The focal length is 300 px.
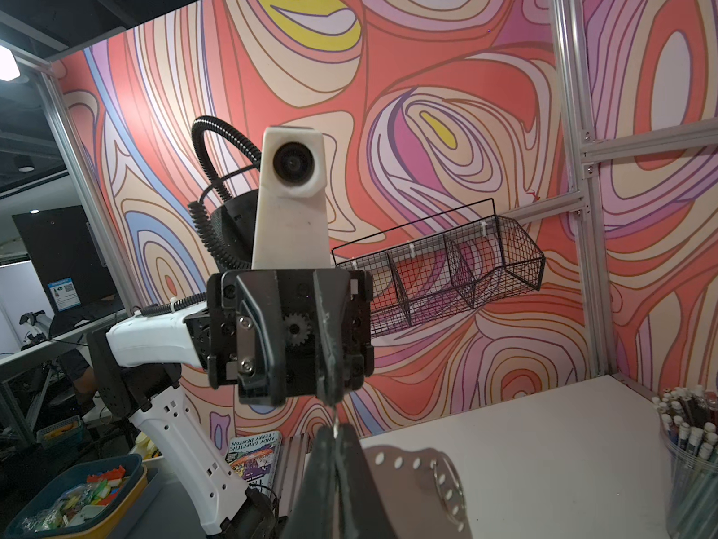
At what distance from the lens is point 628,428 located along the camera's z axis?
58.7 centimetres

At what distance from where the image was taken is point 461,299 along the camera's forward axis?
0.705 m

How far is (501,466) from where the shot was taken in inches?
22.44

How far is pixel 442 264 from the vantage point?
0.697 meters

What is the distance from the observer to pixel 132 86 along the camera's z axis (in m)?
0.592

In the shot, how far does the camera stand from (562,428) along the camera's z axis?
2.025ft

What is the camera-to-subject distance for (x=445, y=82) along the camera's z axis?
0.633 m

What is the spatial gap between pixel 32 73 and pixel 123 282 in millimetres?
417

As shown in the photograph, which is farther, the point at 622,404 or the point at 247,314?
the point at 622,404

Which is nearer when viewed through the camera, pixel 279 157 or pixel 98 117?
pixel 279 157

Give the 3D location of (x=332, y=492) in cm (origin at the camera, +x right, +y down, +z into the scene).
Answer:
(-0.6, 4.7, 6.8)

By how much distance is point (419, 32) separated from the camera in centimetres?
61.4

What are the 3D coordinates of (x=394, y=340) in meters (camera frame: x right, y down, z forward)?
(0.082, 0.161, 0.744)

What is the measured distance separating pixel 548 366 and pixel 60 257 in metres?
1.192

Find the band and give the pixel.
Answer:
(335, 424)

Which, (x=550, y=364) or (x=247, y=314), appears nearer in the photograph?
(x=247, y=314)

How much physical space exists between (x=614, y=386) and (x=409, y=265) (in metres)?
0.490

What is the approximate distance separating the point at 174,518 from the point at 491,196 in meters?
0.939
